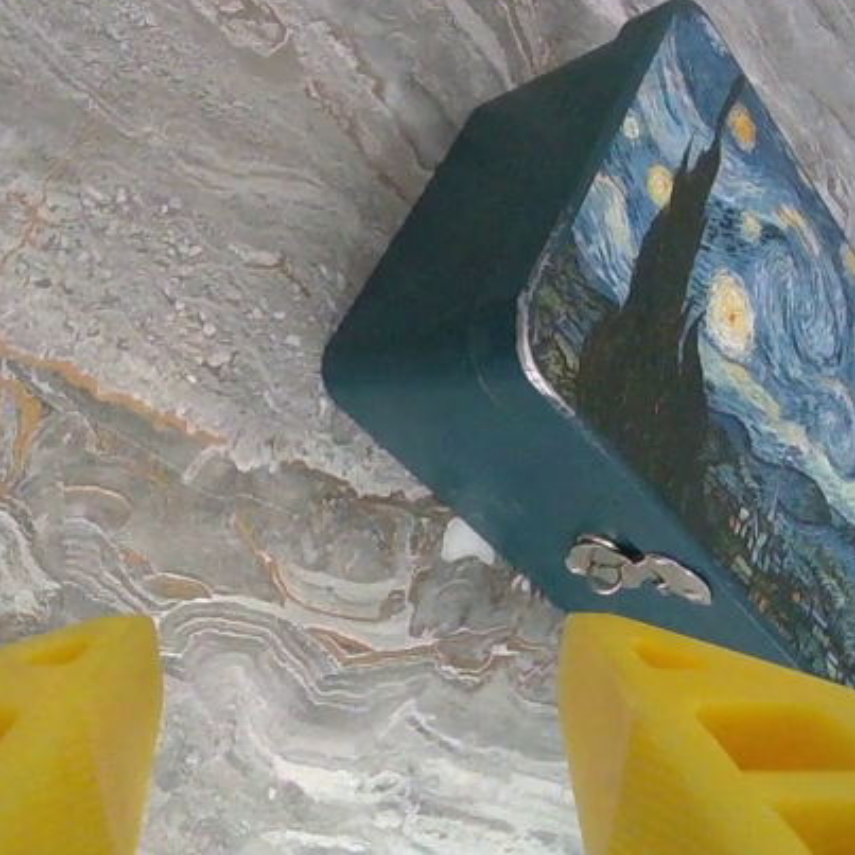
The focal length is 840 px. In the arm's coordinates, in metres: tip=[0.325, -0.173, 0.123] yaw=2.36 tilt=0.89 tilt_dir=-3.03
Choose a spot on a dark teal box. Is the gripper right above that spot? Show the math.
Dark teal box: pixel (622, 336)
Going straight down, the gripper lands at: (53, 592)
Gap right in the picture ≈ 0.097 m
Gap up in the picture ≈ 0.055 m
Picture right, in the arm's axes = (cos(yaw), sin(yaw)) = (cos(2.36), sin(2.36)) = (-0.710, 0.704)
Picture up, in the arm's axes = (-sin(yaw), cos(yaw)) = (-0.704, -0.710)
Move = gap right × picture right + gap up × picture up = 0.097 × (-0.710, 0.704) + 0.055 × (-0.704, -0.710) = (-0.108, 0.029) m
New position = tip + move = (0.325, -0.173) + (-0.108, 0.029) = (0.217, -0.144) m
Length of the move = √((-0.108)² + 0.029²) = 0.112 m
Lined up (within 0.02 m)? 0.112 ≥ 0.02, so no
